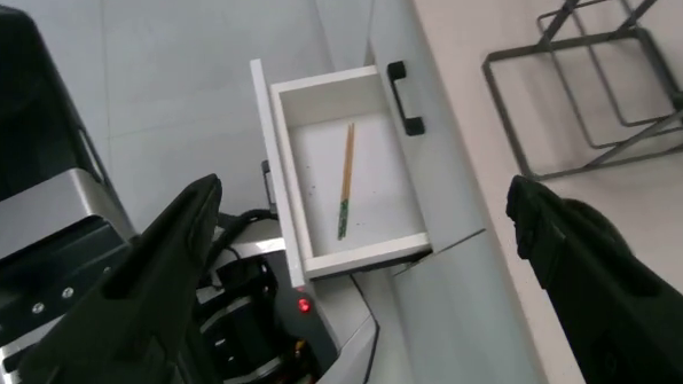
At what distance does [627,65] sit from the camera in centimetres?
33.7

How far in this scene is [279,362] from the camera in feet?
2.655

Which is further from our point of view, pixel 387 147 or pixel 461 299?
pixel 387 147

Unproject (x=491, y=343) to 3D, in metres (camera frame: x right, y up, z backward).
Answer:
(0.153, -0.155, -0.381)

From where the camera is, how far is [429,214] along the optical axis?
502 mm

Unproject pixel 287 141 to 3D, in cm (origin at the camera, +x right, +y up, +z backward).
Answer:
(-9.0, 8.3, -62.0)

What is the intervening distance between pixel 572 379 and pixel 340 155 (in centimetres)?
55.7

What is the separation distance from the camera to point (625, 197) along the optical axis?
30.5cm

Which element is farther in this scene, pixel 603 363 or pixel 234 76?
pixel 234 76

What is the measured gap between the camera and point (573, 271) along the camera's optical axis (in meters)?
0.091

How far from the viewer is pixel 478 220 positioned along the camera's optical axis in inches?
13.93

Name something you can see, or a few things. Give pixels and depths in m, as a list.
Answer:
- chopstick [346,179]: 0.738 m
- rack [595,93]: 0.328 m
- tabletop [492,150]: 0.313 m
- open drawer [371,219]: 0.717 m

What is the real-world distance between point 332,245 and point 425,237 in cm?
20.0

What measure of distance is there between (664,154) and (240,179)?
96.3cm

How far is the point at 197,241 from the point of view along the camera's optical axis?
105mm

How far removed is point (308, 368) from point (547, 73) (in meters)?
0.748

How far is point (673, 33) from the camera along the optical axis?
13.75 inches

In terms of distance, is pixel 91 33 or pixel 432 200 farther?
pixel 91 33
